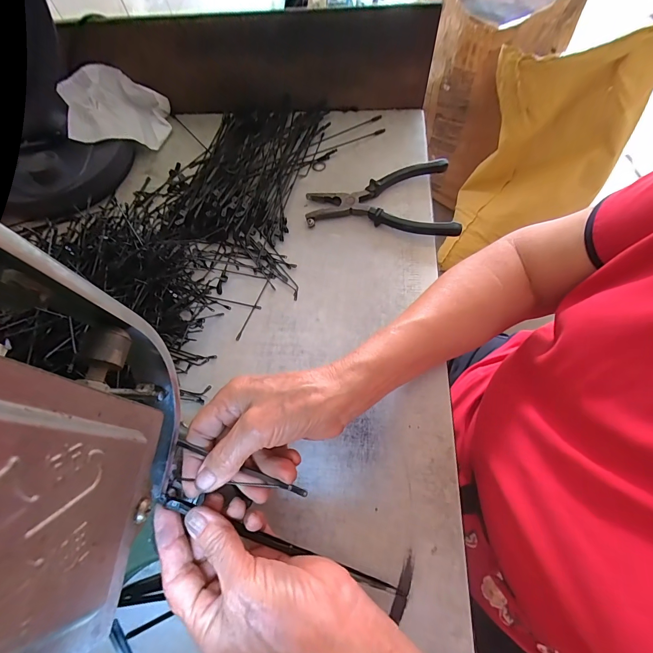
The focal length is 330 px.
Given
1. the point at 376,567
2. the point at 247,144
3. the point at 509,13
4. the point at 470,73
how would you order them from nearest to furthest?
the point at 376,567 < the point at 247,144 < the point at 470,73 < the point at 509,13

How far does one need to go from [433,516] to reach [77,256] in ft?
1.30

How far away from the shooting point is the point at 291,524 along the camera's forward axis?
274mm

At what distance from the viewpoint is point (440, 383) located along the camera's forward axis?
12.30 inches

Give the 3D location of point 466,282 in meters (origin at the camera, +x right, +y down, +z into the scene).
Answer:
(0.117, -0.037, 0.278)

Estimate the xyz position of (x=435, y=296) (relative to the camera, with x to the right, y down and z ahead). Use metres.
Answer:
(0.091, -0.025, 0.276)

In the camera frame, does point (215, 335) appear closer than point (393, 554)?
No

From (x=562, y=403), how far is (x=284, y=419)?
187mm

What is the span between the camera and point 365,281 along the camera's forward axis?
0.37 m

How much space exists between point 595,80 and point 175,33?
0.82 m

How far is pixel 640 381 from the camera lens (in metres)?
0.18

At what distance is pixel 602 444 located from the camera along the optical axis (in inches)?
7.75

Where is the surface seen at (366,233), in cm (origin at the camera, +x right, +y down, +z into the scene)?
(4.7, -10.9, 39.1)

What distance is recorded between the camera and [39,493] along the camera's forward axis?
97 mm

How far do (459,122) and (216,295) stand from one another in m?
1.01

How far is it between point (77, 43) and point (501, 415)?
26.07 inches

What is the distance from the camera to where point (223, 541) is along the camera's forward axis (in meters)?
0.21

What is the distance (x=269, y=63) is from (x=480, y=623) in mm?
695

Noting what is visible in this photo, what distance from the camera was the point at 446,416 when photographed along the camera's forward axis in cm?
30.3

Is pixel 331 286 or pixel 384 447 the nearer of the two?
pixel 384 447

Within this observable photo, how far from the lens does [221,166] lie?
0.41 meters

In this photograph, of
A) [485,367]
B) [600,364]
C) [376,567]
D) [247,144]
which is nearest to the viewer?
[600,364]
